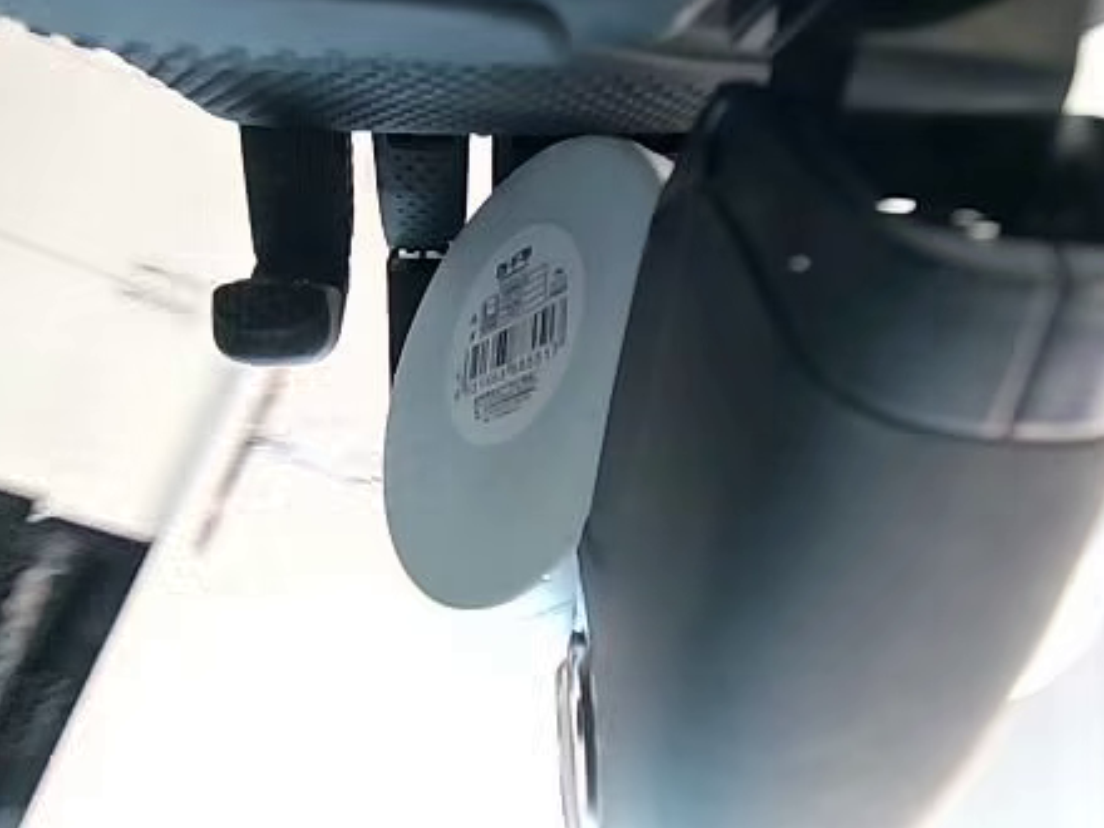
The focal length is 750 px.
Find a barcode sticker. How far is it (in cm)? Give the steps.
Location: (520, 312)
Opposite edges: (487, 443), (542, 226)
Size in pixels = √((542 − 487)² + (443 − 226)²) = 224 px
Physical size ≈ 2.9 cm
Distance = focal length × physical size / size in pixels = 750 × 2.9 / 224 = 9.7 cm
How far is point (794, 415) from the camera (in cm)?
4.6
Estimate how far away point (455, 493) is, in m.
0.097
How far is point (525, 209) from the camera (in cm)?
10.1
